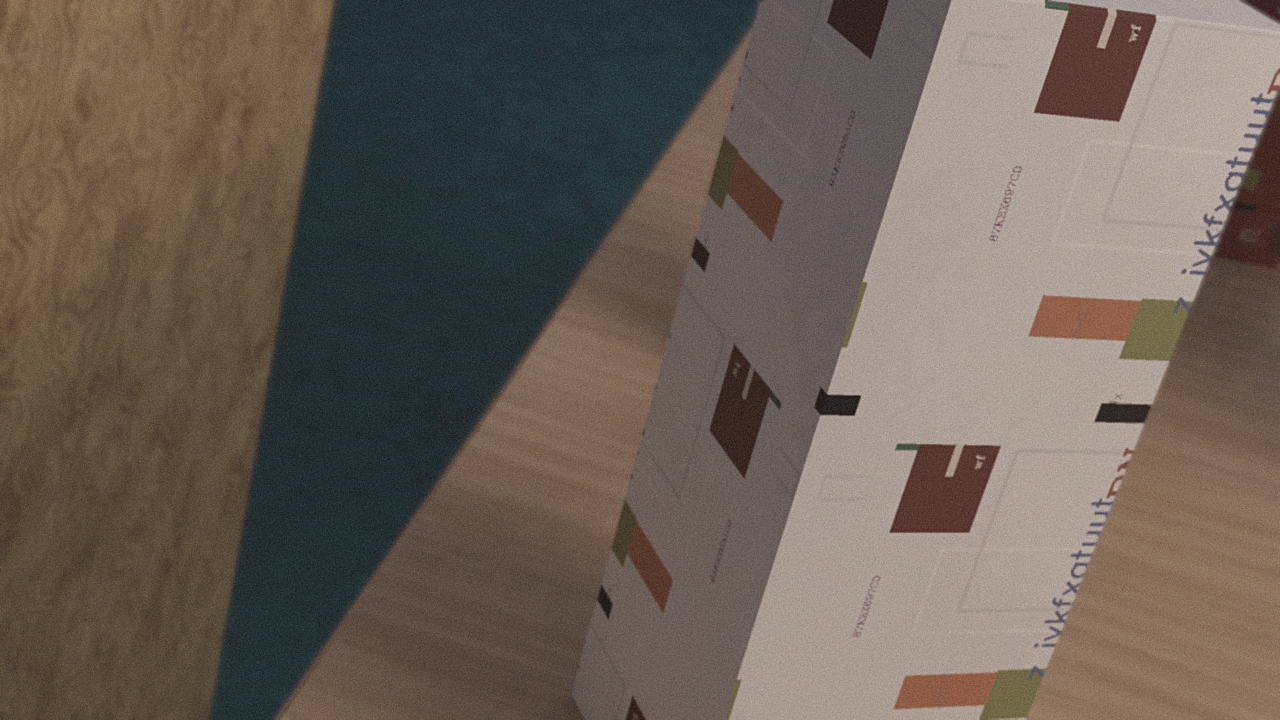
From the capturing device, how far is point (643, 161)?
3168 mm

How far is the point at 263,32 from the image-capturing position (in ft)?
3.258

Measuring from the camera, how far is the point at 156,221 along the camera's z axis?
929mm

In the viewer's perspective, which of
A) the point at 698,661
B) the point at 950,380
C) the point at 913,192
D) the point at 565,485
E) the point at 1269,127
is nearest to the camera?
the point at 913,192

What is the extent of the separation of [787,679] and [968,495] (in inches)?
2.04

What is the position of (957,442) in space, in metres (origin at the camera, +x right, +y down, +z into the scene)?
(0.061, 0.016, 0.383)

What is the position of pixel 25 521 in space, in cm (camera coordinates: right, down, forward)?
(-27.4, 7.2, 88.6)

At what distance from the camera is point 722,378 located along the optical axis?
15.93 inches

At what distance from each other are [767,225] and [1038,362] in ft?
0.192

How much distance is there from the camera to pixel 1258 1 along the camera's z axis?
0.831 meters

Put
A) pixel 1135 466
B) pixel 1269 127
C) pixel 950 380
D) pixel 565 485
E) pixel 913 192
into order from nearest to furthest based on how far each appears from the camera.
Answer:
pixel 913 192
pixel 950 380
pixel 565 485
pixel 1135 466
pixel 1269 127

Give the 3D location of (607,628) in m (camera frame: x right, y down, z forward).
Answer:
(-0.007, 0.061, 0.453)

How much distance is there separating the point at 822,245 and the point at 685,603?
0.090 meters

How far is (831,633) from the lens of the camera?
397mm

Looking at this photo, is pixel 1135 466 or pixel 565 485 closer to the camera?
pixel 565 485

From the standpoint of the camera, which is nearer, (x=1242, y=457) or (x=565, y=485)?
(x=565, y=485)

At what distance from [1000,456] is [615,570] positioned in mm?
101

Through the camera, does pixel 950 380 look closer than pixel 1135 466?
Yes

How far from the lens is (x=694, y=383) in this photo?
41.6 centimetres

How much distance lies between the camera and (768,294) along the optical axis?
1.273ft

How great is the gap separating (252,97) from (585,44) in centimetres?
266.2

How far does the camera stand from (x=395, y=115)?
10.137ft

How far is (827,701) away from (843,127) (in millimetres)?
120
